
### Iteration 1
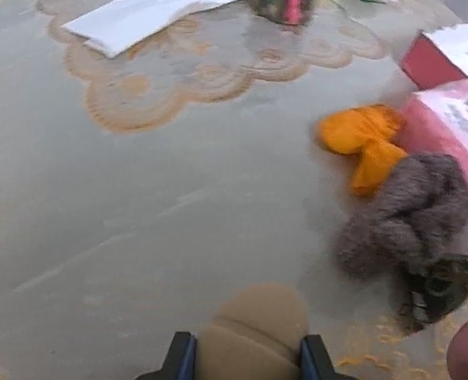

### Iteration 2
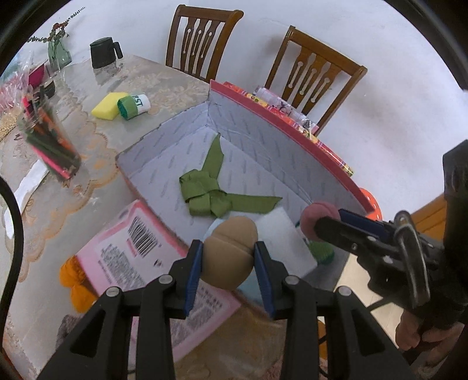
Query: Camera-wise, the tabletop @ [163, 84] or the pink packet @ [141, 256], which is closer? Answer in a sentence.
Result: It's the pink packet.
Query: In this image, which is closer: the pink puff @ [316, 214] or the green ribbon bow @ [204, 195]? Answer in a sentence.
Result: The pink puff is the nearer one.
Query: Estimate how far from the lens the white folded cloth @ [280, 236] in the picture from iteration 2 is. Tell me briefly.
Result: Close to 17.8 centimeters.
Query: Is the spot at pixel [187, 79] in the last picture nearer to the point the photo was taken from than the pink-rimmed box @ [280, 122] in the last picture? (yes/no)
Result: No.
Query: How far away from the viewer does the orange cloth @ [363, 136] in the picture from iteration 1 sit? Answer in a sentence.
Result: The camera is 23.6 centimeters from the orange cloth @ [363, 136] in the picture from iteration 1.
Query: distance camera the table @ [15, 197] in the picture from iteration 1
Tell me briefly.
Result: 20.0 centimeters.
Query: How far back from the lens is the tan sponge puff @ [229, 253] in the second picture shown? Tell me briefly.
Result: Somewhere near 10.9 centimeters.
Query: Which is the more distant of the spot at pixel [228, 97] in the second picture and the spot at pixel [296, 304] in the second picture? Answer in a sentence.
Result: The spot at pixel [228, 97] in the second picture sits farther back.
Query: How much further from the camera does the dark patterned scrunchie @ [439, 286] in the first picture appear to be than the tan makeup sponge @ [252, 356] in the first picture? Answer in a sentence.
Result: The dark patterned scrunchie @ [439, 286] in the first picture sits 7.8 centimeters further back.
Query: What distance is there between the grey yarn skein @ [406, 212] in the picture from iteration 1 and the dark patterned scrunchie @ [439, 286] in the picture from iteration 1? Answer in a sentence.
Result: It comes to 5.6 centimeters.
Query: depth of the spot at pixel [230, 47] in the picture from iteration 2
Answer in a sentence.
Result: The spot at pixel [230, 47] in the picture from iteration 2 sits about 81.7 centimeters away.
